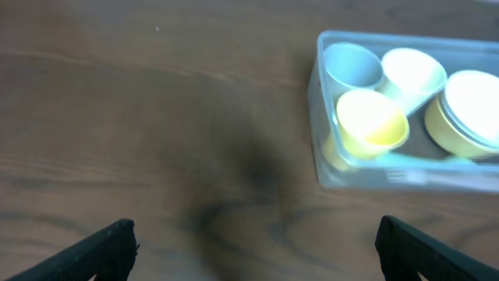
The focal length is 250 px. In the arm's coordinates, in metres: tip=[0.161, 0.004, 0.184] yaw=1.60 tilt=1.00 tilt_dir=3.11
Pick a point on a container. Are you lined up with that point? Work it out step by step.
Container: pixel (327, 167)
Going straight down, the gripper lands at: (232, 270)
Gap right in the picture ~ 0.100 m
Gap up in the picture ~ 0.102 m
Picture right, in the arm's axes = (cos(yaw), sin(yaw)) = (cos(1.60), sin(1.60)) = (-0.029, 1.000)
Picture up, in the arm's axes = (-sin(yaw), cos(yaw)) = (-1.000, -0.029)
Move = gap right * picture right + gap up * picture up = 0.100 * (-0.029, 1.000) + 0.102 * (-1.000, -0.029) = (-0.105, 0.097) m
New position = tip + move = (0.161, 0.004) + (-0.105, 0.097) = (0.056, 0.101) m
Length of the move = sqrt((-0.105)**2 + 0.097**2) = 0.143 m
Lined up (within 0.02 m)? 0.143 >= 0.02, so no
